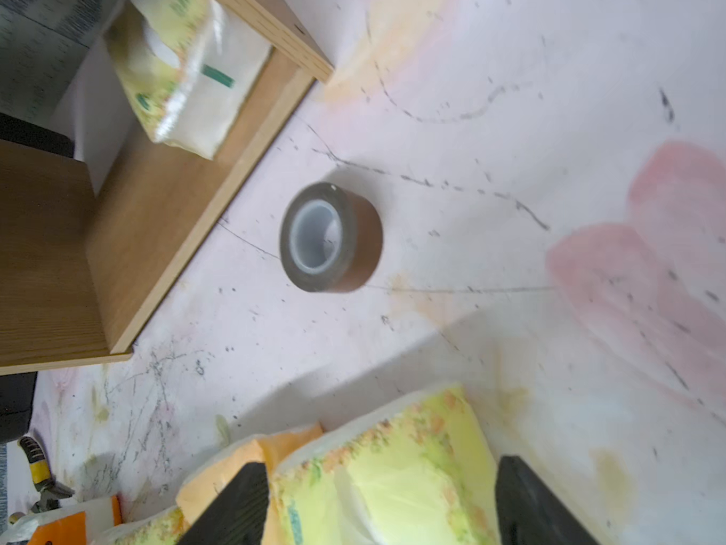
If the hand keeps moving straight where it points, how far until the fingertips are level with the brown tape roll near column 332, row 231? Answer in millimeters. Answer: About 119 mm.
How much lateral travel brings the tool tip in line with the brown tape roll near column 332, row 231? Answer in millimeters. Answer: 26 mm to the left.
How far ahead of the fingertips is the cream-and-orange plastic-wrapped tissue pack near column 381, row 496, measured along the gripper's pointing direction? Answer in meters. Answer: About 0.023 m.
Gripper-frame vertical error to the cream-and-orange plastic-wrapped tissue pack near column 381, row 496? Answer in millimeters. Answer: 42 mm down.
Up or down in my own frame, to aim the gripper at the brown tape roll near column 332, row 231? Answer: Up.
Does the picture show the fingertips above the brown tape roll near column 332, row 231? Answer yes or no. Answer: No.
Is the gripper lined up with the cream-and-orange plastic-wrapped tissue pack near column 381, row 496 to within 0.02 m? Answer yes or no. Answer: No.
